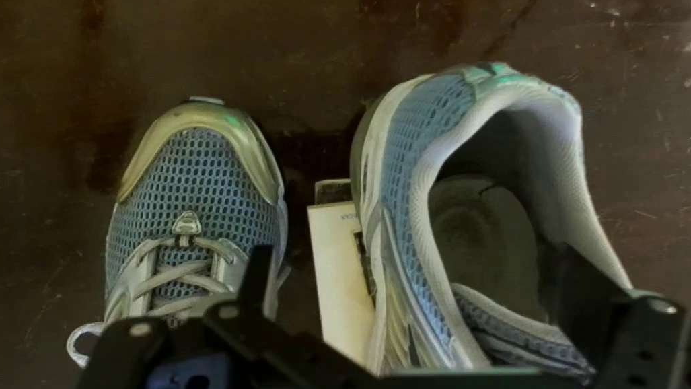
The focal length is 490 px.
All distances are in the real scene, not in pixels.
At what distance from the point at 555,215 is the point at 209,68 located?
0.211 meters

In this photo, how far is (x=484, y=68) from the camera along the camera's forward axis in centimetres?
18.6

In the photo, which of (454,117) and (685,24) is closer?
(454,117)

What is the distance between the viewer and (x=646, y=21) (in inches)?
12.58

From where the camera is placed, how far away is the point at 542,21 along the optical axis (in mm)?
314

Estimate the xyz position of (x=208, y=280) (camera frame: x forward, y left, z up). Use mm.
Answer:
(230, 65, -41)

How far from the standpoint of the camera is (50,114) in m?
0.295

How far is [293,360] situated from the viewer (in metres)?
0.090

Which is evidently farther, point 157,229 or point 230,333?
point 157,229

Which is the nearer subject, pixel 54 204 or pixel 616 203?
pixel 54 204

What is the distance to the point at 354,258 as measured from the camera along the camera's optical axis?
26.8 centimetres

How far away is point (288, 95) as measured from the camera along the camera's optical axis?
305 millimetres

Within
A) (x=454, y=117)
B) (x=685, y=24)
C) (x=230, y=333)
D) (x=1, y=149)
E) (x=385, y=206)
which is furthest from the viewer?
(x=685, y=24)

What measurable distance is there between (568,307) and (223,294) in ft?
0.475

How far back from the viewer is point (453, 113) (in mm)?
167

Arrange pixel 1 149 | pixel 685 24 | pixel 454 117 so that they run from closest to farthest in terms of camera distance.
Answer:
pixel 454 117
pixel 1 149
pixel 685 24

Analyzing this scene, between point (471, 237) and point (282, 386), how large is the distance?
0.528 feet

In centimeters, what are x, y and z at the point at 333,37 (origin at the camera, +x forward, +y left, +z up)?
(30.4, 0.8, 9.6)

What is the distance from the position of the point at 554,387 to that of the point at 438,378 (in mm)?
21

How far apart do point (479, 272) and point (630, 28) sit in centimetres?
20.1

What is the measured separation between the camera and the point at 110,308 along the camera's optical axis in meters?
0.247

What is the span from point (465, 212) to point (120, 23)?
230 millimetres

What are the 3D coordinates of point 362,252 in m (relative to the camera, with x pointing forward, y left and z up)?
(0.268, -0.009, -0.031)
